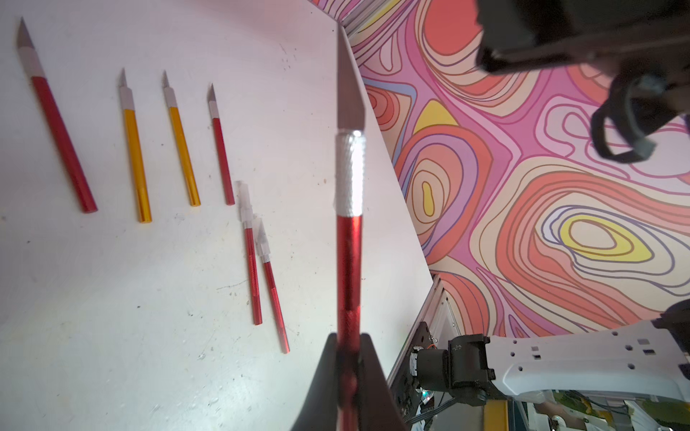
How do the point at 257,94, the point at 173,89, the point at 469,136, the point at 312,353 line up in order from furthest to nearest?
the point at 469,136, the point at 257,94, the point at 312,353, the point at 173,89

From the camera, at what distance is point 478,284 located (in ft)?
2.176

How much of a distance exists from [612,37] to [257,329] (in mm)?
297

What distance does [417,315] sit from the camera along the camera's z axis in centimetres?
53.7

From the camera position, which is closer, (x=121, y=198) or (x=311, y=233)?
(x=121, y=198)

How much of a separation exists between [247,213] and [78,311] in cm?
14.0

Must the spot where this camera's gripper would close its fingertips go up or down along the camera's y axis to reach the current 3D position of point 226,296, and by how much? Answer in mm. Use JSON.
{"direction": "down", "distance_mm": 26}

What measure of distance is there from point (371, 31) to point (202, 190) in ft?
2.188

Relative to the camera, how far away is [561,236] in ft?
1.794

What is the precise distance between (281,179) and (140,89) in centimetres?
15.9

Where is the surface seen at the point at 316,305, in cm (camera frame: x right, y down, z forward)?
(-3.9, 11.4, 31.6)

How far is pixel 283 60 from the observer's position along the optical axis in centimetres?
40.3

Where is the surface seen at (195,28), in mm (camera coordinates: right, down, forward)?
(-178, -203, 284)

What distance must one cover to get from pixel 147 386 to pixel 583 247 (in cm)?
75.8

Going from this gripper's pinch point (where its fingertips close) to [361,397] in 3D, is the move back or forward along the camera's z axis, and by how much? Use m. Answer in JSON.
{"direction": "back", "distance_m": 0.031}

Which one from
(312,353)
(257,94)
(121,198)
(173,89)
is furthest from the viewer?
(257,94)

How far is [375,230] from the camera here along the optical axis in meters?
0.491

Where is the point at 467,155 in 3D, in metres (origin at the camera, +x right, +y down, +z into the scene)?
(0.308, -0.135, 0.615)

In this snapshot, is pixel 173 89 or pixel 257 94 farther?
pixel 257 94

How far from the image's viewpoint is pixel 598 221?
1.670ft

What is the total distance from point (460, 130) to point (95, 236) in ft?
2.220

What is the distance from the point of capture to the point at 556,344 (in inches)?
12.77

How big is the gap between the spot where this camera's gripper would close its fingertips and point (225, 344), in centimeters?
17.7

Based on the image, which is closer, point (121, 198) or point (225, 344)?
point (121, 198)

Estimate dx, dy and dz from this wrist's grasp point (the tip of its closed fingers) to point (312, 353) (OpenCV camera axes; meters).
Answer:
(-0.040, 0.110, 0.196)

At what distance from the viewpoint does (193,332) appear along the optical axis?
0.203m

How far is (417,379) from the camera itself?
432 mm
